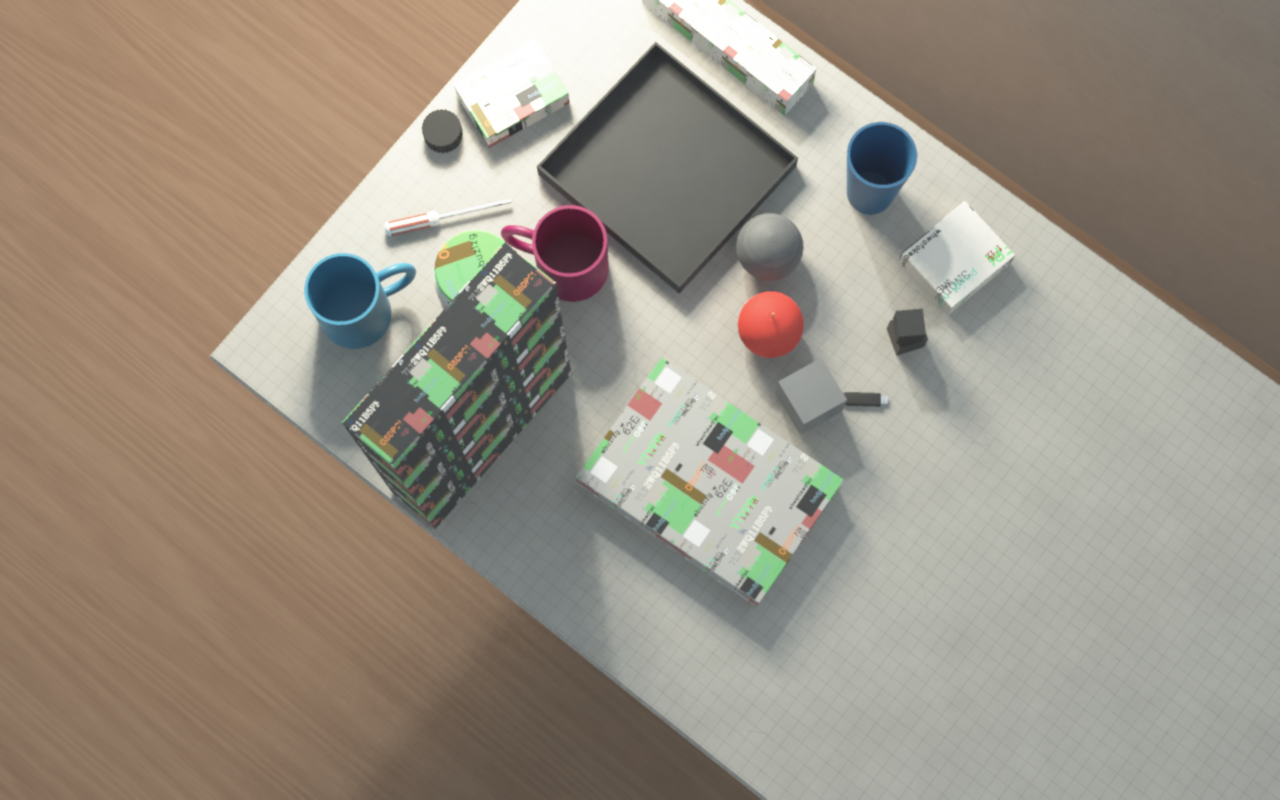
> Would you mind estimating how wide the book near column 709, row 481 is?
The width of the book near column 709, row 481 is 0.5 feet.
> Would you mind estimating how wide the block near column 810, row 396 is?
The width of the block near column 810, row 396 is 0.2 feet.
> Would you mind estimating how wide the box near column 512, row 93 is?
The width of the box near column 512, row 93 is 0.3 feet.
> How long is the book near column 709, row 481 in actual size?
A ruler laid along the book near column 709, row 481 would read about 0.7 feet.
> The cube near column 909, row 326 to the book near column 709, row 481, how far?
The actual distance between the cube near column 909, row 326 and the book near column 709, row 481 is close to 0.8 feet.
